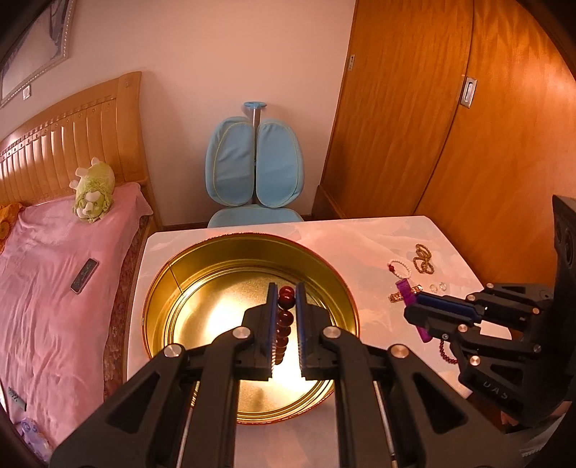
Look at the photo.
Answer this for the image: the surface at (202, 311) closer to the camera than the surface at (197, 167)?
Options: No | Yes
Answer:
Yes
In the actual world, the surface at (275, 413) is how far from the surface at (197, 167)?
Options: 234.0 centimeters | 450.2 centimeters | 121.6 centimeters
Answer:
121.6 centimeters
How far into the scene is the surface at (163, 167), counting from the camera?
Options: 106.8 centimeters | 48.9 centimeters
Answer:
106.8 centimeters
